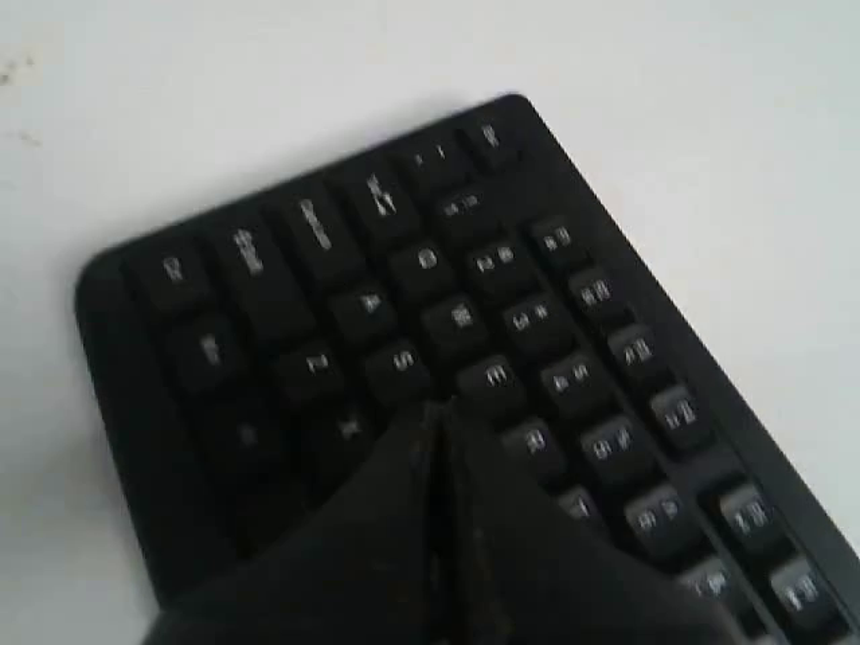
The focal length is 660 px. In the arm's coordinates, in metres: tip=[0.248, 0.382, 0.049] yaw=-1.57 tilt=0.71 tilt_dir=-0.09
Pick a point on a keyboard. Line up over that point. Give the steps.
Keyboard: pixel (405, 324)
Where the gripper would land: (415, 497)
Error right in the picture ≈ -0.004 m
Error up in the picture ≈ 0.041 m
Picture right, in the arm's axes = (cos(yaw), sin(yaw)) = (cos(-1.57), sin(-1.57)) = (0.001, -1.000)
Picture up, in the arm's axes = (-sin(yaw), cos(yaw)) = (1.000, 0.001)
Move = error right × picture right + error up × picture up = -0.004 × (0.001, -1.000) + 0.041 × (1.000, 0.001) = (0.041, 0.004) m
Target = tip + move = (0.248, 0.382) + (0.041, 0.004) = (0.289, 0.386) m
Distance to move = √(0.041² + 0.004²) = 0.041 m
Lined up to begin with (within 0.02 m)? 0.041 ≥ 0.02, so no
